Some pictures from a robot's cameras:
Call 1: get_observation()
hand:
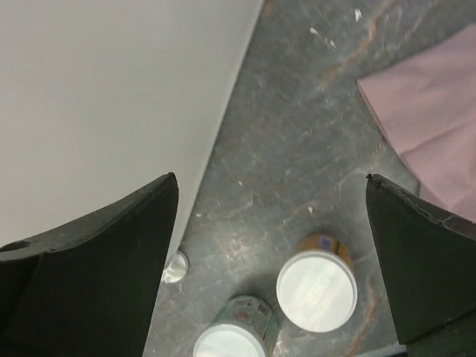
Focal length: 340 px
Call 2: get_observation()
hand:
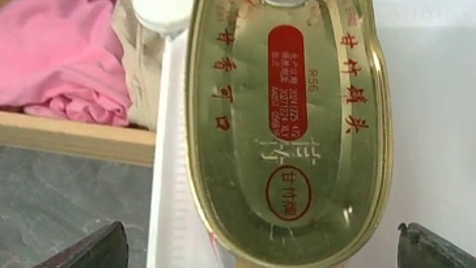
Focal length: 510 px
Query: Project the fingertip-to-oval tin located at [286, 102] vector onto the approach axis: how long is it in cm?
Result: Projected onto the approach axis, the distance from the fingertips to the oval tin located at [286, 102] comes to 5.2 cm.
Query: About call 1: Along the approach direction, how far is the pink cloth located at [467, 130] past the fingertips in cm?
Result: Counting only the direction the gripper points, the pink cloth located at [467, 130] is ahead of the jaw tips by 10.7 cm.
